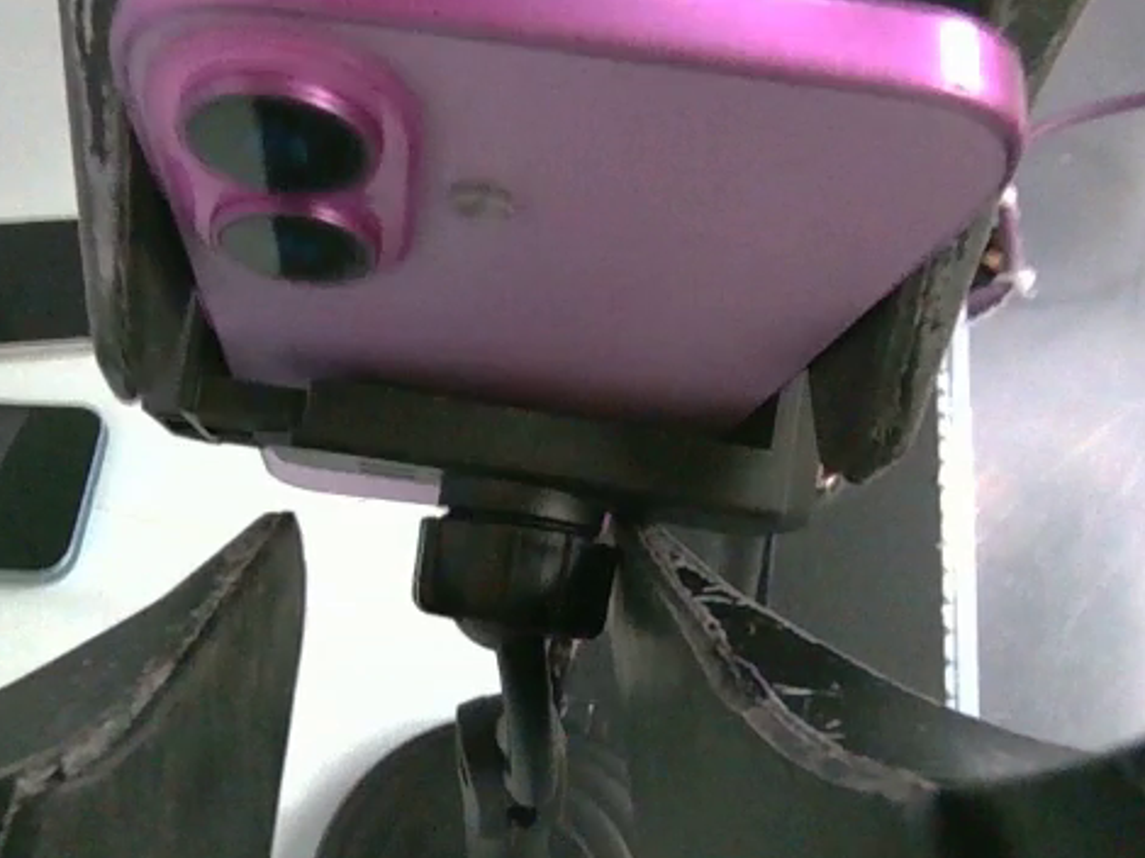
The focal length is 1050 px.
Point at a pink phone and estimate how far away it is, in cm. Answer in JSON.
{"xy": [556, 181], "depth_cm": 8.4}
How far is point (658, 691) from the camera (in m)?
0.134
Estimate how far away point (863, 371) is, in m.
0.107
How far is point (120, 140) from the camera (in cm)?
9.5
